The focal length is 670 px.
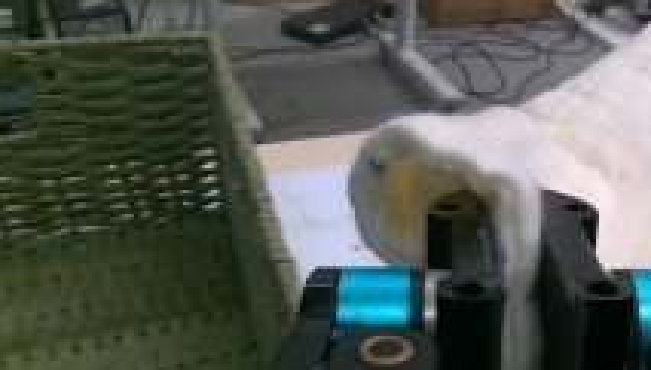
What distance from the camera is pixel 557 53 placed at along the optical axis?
91.08 inches

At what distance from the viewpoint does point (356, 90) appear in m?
2.050

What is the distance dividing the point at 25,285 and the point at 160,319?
0.076 meters

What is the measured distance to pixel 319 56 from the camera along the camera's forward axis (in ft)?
7.379

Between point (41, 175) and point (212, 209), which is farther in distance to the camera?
point (212, 209)

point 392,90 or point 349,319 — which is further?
point 392,90

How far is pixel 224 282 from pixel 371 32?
2.113 metres

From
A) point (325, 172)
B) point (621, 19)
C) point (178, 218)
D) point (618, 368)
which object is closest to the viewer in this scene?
point (618, 368)

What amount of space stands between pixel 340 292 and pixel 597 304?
0.104 feet

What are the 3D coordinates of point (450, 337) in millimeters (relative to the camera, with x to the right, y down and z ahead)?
(15, 19, 79)

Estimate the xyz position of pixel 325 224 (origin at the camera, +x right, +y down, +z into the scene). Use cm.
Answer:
(0.2, 2.5, 42.3)

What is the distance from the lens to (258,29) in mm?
2449

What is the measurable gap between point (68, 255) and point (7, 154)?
0.200ft

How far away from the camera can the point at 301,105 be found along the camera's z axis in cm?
196.2

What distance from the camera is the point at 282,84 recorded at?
2.076 m

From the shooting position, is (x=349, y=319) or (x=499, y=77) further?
(x=499, y=77)

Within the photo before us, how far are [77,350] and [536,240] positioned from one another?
0.290 metres

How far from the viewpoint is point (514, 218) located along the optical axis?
0.314 ft

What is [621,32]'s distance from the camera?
2404 millimetres

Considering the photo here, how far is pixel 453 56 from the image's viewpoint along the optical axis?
2.269 metres

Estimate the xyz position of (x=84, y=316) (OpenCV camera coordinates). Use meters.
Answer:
(-0.117, 0.066, 0.351)

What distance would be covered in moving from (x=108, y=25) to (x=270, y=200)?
152.9 cm

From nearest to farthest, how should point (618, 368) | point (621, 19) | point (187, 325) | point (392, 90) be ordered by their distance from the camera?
point (618, 368) < point (187, 325) < point (392, 90) < point (621, 19)
